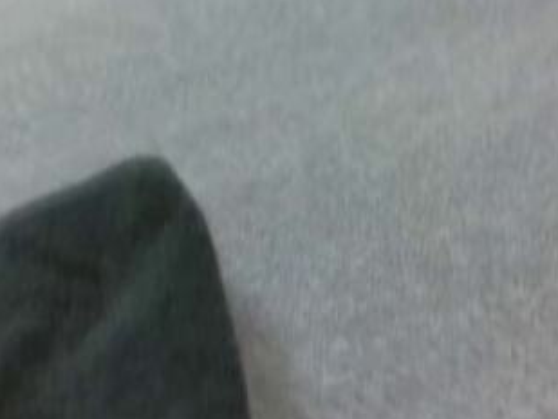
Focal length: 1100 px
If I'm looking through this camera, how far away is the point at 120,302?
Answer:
326 millimetres.
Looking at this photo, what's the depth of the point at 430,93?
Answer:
426 millimetres.
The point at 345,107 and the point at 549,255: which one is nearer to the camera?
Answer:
The point at 549,255.
